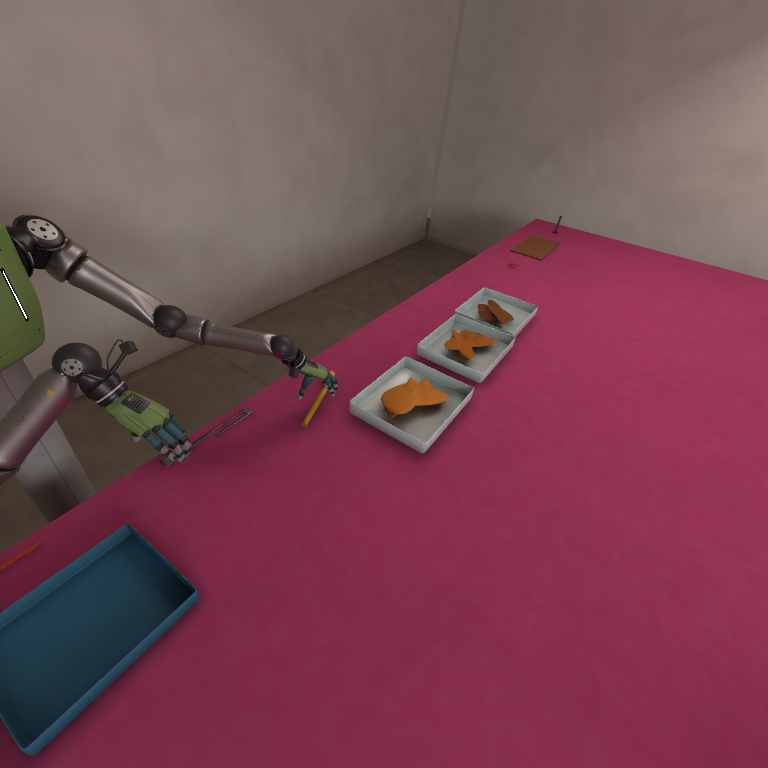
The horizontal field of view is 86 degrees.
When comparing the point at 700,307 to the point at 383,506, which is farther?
the point at 700,307

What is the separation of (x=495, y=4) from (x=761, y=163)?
2.556m

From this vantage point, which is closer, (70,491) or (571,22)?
(70,491)

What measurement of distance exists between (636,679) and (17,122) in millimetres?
2764

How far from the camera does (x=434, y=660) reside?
0.844 meters

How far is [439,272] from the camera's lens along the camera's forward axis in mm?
4284

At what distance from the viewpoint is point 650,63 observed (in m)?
3.228

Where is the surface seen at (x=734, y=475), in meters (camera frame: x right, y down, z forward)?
(1.146, 0.299, 1.345)

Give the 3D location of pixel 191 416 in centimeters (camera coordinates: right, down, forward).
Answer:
(-109.1, 18.4, 233.1)

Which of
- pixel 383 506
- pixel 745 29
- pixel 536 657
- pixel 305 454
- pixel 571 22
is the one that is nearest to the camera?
pixel 536 657

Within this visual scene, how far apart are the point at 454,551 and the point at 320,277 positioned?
311.7 centimetres

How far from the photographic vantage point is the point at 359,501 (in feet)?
3.694

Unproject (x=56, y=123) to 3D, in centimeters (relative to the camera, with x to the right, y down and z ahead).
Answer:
(-142.3, -113.2, 178.7)

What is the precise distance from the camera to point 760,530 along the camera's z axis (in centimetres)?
118.2

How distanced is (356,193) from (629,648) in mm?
3648

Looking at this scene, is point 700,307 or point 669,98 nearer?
point 700,307

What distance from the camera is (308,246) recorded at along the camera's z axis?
11.234 ft

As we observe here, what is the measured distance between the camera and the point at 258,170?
272.2cm

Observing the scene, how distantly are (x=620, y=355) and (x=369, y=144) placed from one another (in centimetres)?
279.8

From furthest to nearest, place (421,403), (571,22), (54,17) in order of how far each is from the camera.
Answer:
(571,22) → (54,17) → (421,403)

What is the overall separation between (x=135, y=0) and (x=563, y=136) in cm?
341.3

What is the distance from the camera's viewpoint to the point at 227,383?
2.584 meters

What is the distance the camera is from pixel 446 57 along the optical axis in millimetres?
3900
